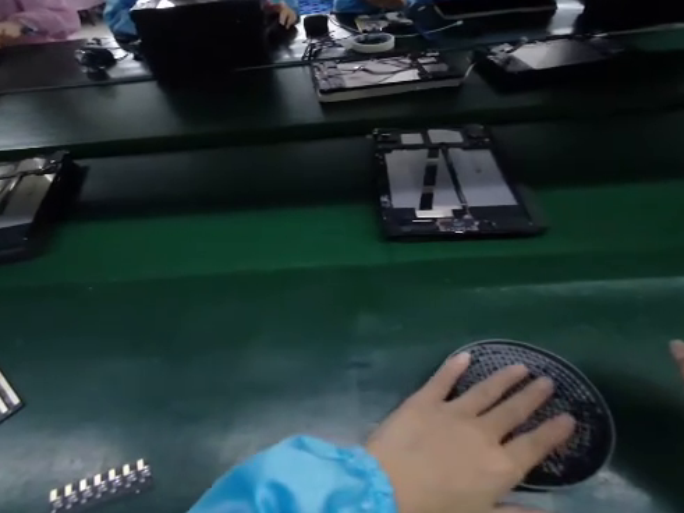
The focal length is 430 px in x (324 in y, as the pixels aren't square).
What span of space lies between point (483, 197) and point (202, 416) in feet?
1.257

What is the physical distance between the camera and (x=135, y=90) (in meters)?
0.912

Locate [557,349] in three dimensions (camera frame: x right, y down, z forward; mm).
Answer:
(174, 92, 403)

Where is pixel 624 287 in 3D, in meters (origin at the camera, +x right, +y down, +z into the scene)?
(0.252, 0.029, 0.431)

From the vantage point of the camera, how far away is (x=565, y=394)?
0.372 meters

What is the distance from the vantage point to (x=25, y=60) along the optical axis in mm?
1087

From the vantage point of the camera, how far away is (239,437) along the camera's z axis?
1.215 ft

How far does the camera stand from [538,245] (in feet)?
1.542

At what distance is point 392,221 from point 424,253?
0.055 metres

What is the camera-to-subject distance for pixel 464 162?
52.7 centimetres

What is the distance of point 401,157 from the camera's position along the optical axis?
1.765 feet

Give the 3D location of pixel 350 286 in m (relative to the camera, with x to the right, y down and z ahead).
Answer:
(0.007, 0.032, 0.443)

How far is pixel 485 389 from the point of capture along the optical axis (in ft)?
1.160

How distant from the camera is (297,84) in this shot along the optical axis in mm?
831
